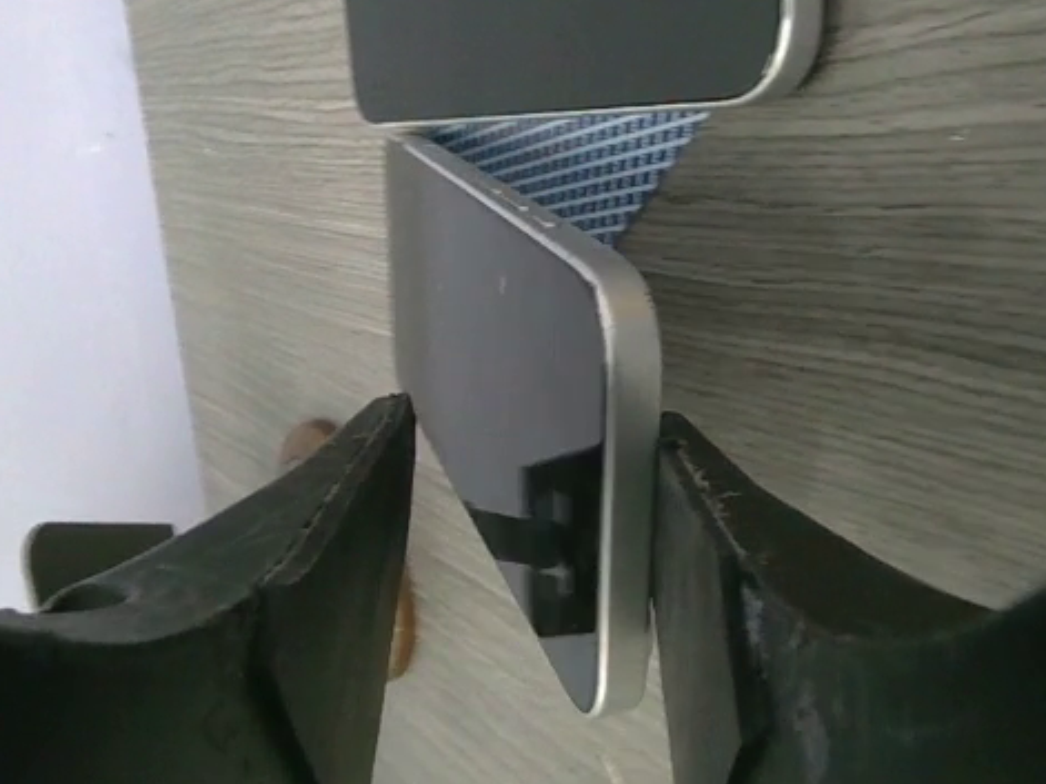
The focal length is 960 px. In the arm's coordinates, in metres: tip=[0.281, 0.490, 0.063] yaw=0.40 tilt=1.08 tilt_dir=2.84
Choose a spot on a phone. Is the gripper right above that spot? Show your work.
Phone: pixel (527, 343)
Spot straight below the gripper: (543, 428)
Gap right in the image ≈ -0.008 m
Gap up in the image ≈ 0.011 m
Image right, in the arm's axes = (cos(yaw), sin(yaw)) = (cos(0.40), sin(0.40)) = (0.921, 0.389)
Image up, in the arm's axes = (-sin(yaw), cos(yaw)) = (-0.389, 0.921)
Move = gap right · image right + gap up · image up = -0.008 · (0.921, 0.389) + 0.011 · (-0.389, 0.921) = (-0.012, 0.007) m
Goal = tip + move = (0.281, 0.490) + (-0.012, 0.007) = (0.269, 0.497) m
Distance to move = √((-0.012)² + 0.007²) = 0.014 m
Lined up (within 0.02 m)? 0.014 < 0.02, so yes
